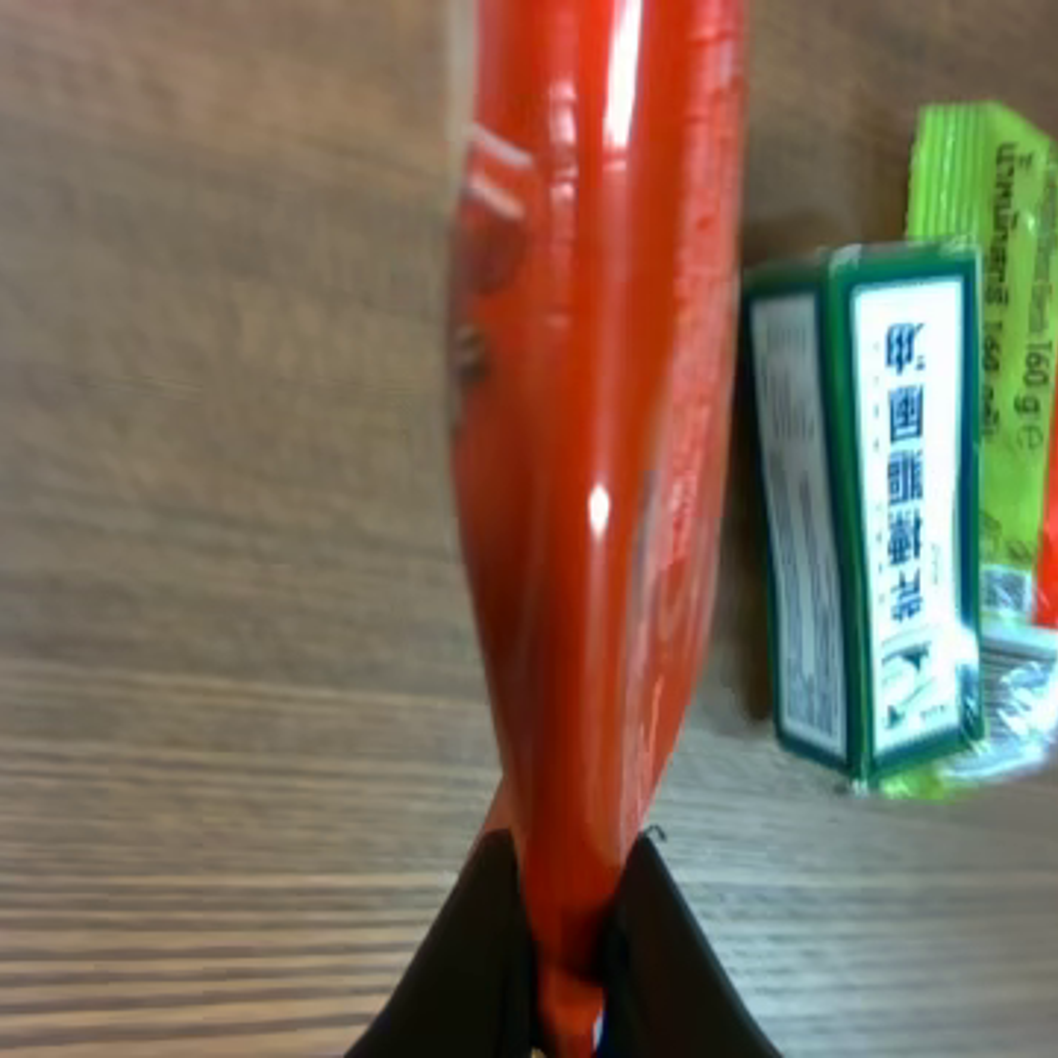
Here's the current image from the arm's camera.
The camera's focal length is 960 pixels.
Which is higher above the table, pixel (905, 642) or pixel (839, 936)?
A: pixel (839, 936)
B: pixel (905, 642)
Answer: B: pixel (905, 642)
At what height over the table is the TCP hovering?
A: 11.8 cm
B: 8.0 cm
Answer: B: 8.0 cm
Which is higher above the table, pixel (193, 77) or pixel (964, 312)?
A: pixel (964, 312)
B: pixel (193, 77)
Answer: A: pixel (964, 312)
